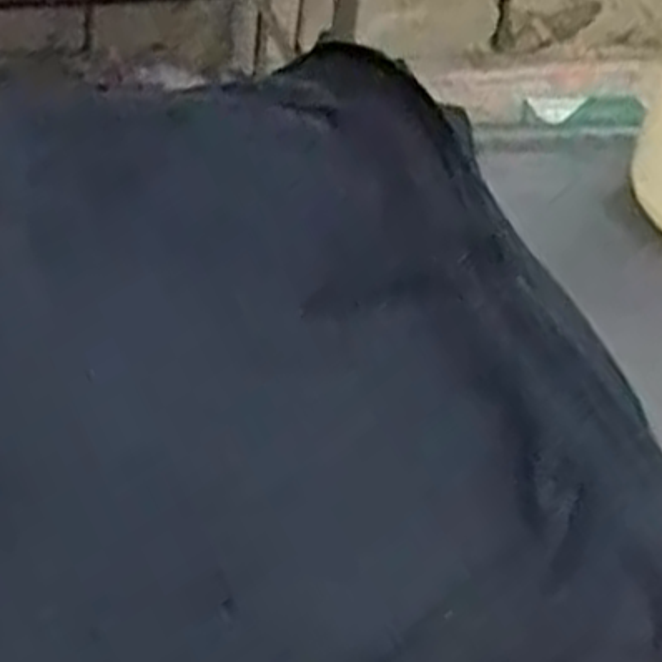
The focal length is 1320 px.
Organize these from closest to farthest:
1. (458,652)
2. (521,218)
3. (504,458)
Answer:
1. (458,652)
2. (504,458)
3. (521,218)

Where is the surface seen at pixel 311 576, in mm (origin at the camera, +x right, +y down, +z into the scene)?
(-9, 111, 611)

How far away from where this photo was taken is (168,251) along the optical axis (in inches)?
31.58

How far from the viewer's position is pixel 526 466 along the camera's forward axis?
64.3 centimetres

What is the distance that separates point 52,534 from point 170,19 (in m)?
1.878

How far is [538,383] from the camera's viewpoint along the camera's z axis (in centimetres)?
68.5

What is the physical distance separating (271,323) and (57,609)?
0.726 ft

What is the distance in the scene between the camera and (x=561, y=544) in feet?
1.985

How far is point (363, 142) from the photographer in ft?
2.795

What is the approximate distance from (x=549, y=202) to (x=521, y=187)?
0.029 metres

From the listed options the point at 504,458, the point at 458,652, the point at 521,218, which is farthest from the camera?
the point at 521,218

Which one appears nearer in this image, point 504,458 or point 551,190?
point 504,458

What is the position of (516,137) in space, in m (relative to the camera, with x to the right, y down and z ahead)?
(0.146, -0.153, 1.044)

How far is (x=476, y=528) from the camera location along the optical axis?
0.620 meters

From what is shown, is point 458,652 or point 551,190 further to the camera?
point 551,190

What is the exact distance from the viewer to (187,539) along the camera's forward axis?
0.623 metres

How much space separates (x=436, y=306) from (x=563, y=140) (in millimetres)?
348

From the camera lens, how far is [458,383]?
694mm

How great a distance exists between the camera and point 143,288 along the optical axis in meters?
0.770

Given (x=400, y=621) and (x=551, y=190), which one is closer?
(x=400, y=621)

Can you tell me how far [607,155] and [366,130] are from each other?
24.0 centimetres

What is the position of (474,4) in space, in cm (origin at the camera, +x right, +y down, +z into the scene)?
(27.5, -62.3, 249.4)

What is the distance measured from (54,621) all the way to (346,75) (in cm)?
45.1
